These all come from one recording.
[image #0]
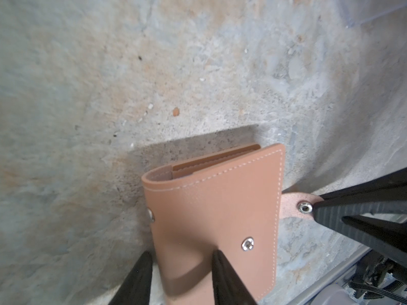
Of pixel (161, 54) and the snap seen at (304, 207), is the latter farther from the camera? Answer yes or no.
Yes.

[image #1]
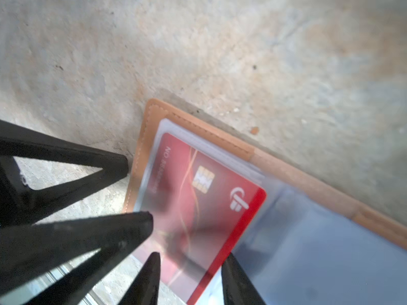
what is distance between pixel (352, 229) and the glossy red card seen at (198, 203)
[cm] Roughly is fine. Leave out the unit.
6

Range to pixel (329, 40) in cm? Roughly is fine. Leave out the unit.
7

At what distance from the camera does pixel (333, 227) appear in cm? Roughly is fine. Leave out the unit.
7

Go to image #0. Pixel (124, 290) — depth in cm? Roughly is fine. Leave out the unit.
6

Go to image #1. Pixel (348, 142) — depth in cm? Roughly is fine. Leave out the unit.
7

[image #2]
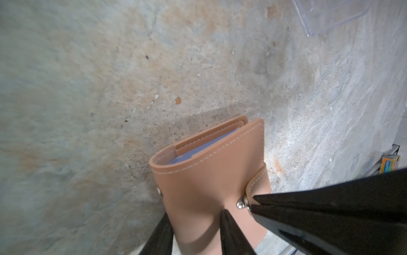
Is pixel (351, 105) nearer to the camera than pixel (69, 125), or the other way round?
pixel (69, 125)

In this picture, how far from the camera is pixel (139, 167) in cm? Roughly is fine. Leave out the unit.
8

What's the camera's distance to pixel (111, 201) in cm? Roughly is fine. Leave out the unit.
8

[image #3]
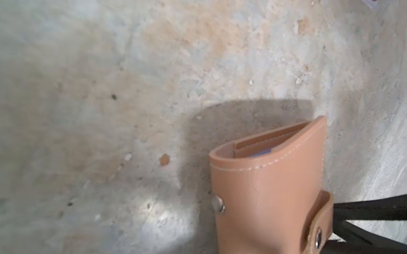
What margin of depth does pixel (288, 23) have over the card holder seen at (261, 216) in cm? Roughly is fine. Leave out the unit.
3

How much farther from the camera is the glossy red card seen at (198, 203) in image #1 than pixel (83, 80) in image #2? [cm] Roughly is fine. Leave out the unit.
3

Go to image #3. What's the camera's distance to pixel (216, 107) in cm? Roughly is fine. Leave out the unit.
9

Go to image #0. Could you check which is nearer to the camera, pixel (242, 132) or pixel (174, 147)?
pixel (174, 147)

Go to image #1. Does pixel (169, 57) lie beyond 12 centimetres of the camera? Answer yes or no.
No.

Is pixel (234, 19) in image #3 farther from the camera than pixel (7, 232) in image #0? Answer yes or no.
Yes.

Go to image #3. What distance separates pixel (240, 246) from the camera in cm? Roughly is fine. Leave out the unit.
8

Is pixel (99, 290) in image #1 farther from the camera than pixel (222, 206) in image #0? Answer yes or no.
Yes.

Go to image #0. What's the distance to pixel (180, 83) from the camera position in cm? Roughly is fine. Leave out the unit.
8

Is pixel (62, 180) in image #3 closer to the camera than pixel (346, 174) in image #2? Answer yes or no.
Yes.

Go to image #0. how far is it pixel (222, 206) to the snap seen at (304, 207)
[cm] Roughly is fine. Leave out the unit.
9

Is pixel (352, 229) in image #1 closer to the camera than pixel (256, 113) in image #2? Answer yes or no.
Yes.

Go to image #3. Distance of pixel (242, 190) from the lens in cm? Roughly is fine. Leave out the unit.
8

